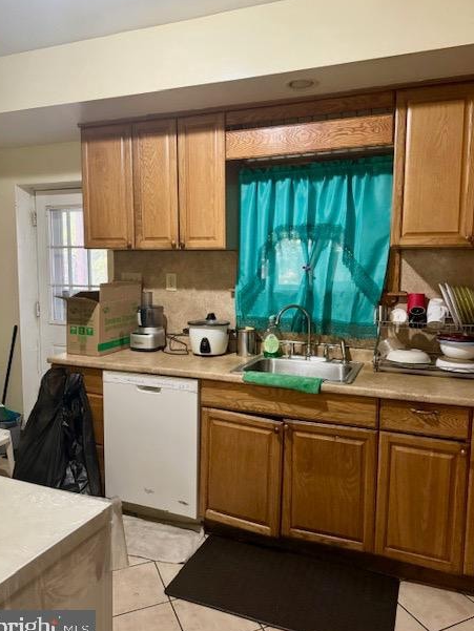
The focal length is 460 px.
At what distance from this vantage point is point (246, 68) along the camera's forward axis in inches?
82.6

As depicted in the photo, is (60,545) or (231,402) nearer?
(60,545)

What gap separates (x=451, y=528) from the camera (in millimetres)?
1972

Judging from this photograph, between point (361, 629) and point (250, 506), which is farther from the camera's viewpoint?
point (250, 506)

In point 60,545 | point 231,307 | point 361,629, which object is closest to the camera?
point 60,545

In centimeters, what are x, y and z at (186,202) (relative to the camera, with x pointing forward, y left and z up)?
(262, 29, 65)

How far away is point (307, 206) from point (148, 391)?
1330mm

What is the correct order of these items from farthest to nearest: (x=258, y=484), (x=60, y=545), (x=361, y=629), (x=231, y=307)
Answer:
(x=231, y=307) > (x=258, y=484) > (x=361, y=629) > (x=60, y=545)

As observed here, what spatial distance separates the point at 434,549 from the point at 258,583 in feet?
2.59

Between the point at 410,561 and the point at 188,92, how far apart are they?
7.94 ft

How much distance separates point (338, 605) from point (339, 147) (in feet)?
6.85

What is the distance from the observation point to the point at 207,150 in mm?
2540

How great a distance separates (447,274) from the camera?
7.88 feet

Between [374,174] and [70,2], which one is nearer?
[70,2]

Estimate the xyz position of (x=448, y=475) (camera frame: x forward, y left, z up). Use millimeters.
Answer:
(1954, -889, -672)

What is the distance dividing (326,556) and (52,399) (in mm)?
1635

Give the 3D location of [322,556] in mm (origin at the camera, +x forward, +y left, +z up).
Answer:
(2291, -419, -1189)

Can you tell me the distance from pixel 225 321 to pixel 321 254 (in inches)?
27.2

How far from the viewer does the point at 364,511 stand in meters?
2.10

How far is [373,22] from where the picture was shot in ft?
6.20

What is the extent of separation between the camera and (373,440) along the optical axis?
2056mm

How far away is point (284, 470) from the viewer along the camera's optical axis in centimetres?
223

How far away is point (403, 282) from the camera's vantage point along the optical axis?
248 cm
